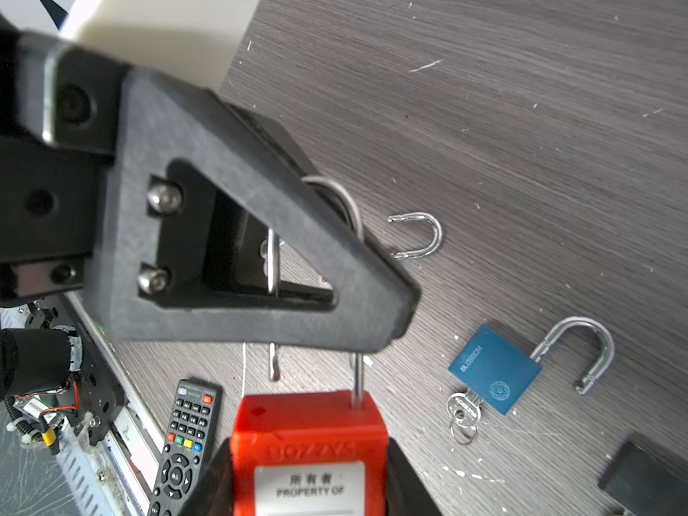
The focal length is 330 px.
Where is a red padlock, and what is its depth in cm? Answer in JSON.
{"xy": [309, 443], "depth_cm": 7.8}
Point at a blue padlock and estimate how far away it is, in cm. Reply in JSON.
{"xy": [490, 366], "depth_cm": 19.1}
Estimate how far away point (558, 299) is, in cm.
19.3
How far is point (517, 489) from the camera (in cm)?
18.8
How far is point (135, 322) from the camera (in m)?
0.092
